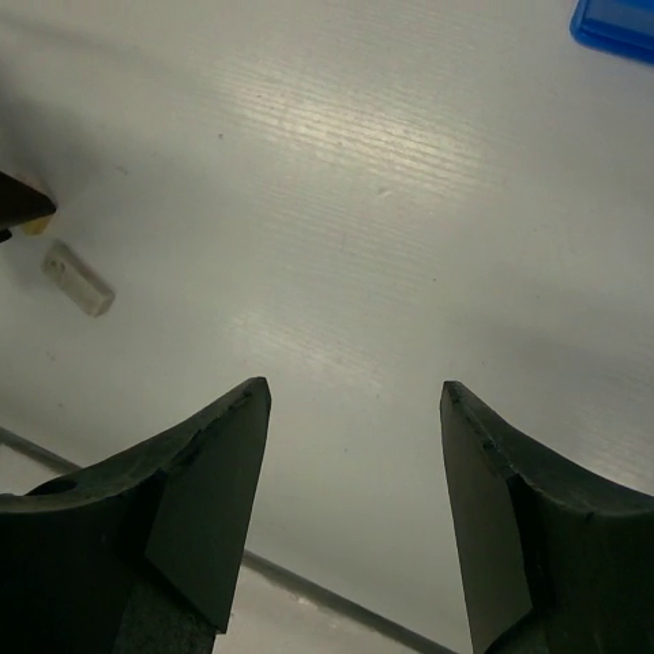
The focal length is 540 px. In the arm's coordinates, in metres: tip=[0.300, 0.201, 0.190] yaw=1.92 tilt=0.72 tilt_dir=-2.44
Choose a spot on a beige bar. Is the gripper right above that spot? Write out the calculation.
Beige bar: pixel (78, 279)
Spot straight below the gripper: (453, 299)
Gap right in the picture ~ -0.259 m
Gap up in the picture ~ 0.004 m
Picture right, in the arm's axes = (cos(yaw), sin(yaw)) = (cos(1.92), sin(1.92)) = (-0.342, 0.940)
Picture up, in the arm's axes = (-sin(yaw), cos(yaw)) = (-0.940, -0.342)
Move = gap right * picture right + gap up * picture up = -0.259 * (-0.342, 0.940) + 0.004 * (-0.940, -0.342) = (0.085, -0.245) m
Goal = tip + move = (0.300, 0.201) + (0.085, -0.245) = (0.385, -0.044) m
Length of the move = sqrt(0.085**2 + (-0.245)**2) = 0.259 m
Lined up (within 0.02 m)? 0.259 >= 0.02, so no
